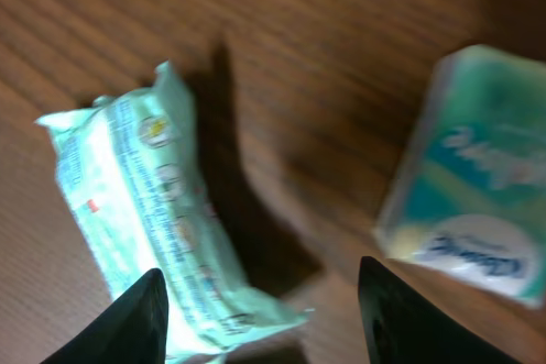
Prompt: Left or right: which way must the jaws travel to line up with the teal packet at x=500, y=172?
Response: right

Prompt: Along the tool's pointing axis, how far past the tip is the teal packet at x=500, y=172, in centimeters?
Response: about 2.6 centimeters

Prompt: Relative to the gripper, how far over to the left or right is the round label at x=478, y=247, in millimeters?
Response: right 71 millimeters

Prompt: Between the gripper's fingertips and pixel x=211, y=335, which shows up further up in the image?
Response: the gripper's fingertips

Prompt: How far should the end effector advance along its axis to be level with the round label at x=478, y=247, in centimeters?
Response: about 1.9 centimeters

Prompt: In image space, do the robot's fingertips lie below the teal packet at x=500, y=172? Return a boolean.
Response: true

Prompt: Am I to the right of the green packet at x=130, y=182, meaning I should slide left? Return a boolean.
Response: true

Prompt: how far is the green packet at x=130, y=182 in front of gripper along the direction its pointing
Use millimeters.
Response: about 37 millimeters

